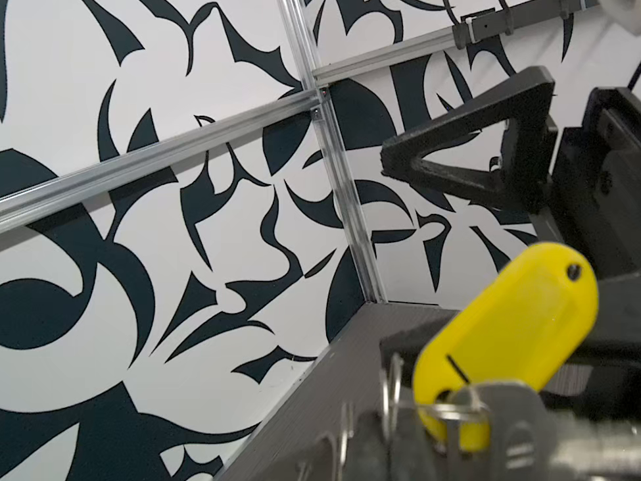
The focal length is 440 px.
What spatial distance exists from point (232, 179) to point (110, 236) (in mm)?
199

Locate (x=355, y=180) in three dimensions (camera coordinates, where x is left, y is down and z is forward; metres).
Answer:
(-0.078, -0.121, 0.912)

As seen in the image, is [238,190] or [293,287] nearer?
[238,190]

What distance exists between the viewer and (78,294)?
0.58 m

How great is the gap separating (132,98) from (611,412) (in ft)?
2.08

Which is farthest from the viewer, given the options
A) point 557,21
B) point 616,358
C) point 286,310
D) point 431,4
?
point 286,310

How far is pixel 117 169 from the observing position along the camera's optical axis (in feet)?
1.89

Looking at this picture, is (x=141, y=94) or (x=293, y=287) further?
(x=293, y=287)

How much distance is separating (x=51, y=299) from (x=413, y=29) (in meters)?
0.61

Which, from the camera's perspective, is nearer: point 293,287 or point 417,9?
point 417,9

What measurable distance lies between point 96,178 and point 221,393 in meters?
0.35

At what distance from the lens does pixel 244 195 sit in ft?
2.47

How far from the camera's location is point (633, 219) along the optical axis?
12.1cm

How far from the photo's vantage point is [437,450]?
0.09 m

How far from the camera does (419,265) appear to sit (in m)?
0.90

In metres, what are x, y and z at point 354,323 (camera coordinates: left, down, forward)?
(-0.075, 0.149, 0.900)

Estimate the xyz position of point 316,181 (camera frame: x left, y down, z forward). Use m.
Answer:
(0.002, -0.113, 0.882)

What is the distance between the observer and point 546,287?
0.10 m

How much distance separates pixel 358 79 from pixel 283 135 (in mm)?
171

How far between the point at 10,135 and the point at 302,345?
530 mm

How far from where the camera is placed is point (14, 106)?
0.52 meters

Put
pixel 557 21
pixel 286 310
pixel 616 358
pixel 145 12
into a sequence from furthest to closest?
pixel 286 310 → pixel 145 12 → pixel 557 21 → pixel 616 358

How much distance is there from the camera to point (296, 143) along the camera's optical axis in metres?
0.84
